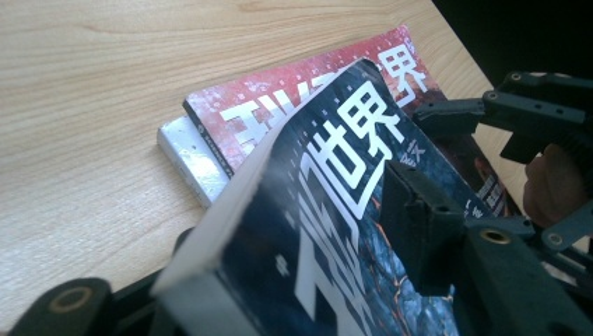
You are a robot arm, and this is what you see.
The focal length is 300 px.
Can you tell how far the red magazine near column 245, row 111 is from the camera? 5.4 inches.
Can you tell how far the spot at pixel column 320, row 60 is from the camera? 7.0 inches.
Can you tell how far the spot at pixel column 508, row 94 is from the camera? 6.9 inches.
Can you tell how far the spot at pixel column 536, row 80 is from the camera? 6.9 inches.
